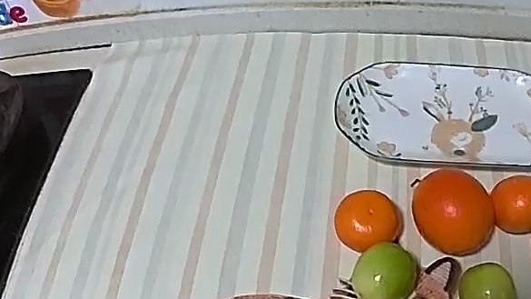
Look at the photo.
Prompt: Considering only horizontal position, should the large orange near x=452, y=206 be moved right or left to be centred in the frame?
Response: left

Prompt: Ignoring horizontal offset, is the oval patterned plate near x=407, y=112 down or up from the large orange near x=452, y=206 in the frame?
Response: up

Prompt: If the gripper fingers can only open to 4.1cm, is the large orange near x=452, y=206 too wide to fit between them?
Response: Yes

